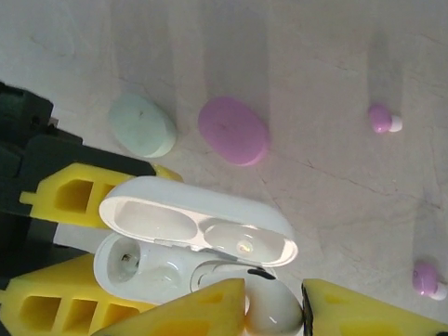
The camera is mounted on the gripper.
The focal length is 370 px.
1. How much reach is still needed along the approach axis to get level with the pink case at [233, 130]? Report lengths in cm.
18.8
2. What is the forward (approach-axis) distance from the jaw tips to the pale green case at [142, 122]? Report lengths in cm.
20.8
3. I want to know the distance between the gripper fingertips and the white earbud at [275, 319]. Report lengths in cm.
0.6
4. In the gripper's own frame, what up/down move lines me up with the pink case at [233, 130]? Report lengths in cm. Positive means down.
2.8
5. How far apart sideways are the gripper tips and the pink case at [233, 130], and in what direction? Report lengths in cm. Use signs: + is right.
-2.8
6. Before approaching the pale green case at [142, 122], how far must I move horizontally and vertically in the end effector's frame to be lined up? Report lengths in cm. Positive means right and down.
-10.3, 3.0
